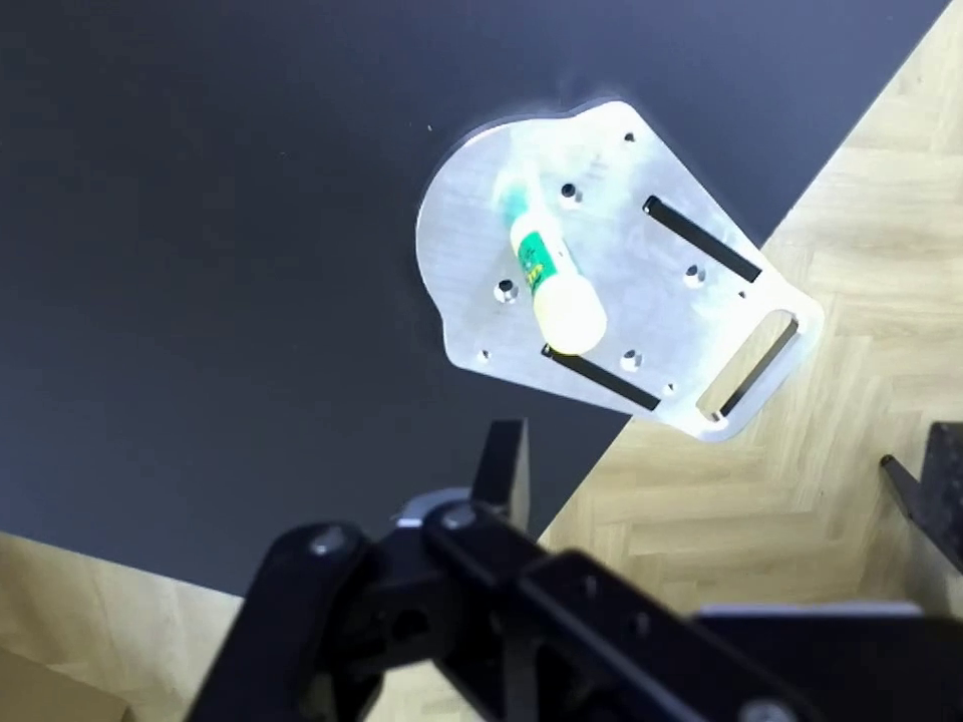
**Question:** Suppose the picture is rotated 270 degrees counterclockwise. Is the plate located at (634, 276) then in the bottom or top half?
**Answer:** bottom

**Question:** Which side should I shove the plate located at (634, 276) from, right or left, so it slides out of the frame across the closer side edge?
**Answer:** left

